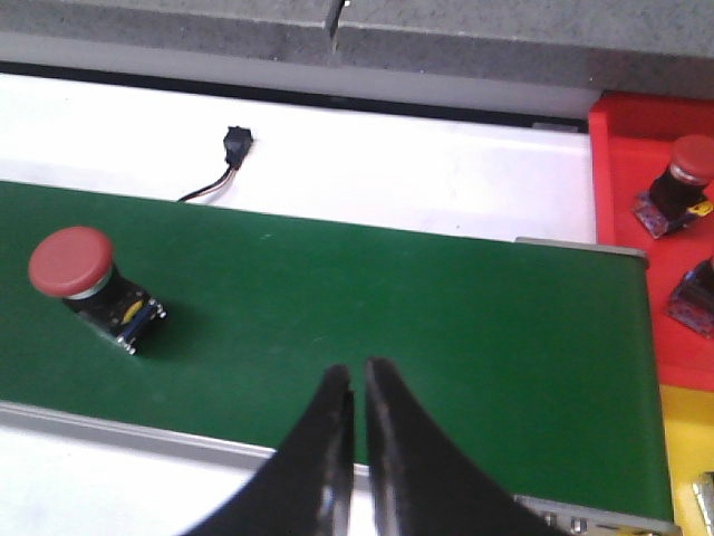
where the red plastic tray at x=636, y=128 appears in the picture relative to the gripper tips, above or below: above
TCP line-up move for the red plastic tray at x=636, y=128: right 0.228 meters, up 0.008 meters
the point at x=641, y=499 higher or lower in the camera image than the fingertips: lower
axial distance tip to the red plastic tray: 0.370 meters
